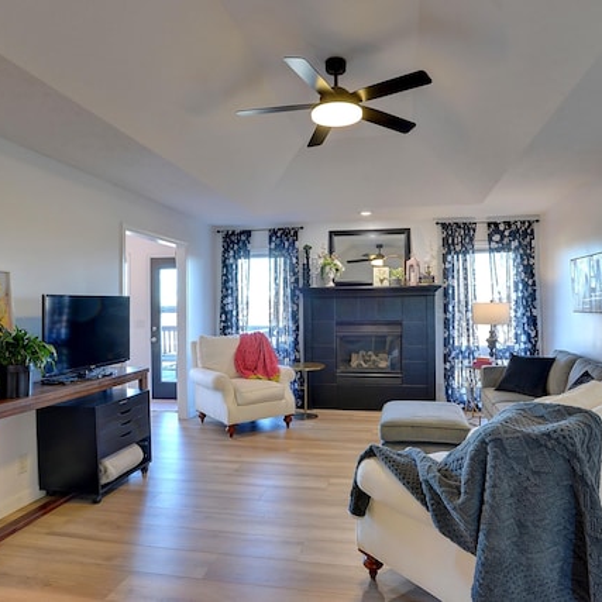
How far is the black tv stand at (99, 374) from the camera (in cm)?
341.2
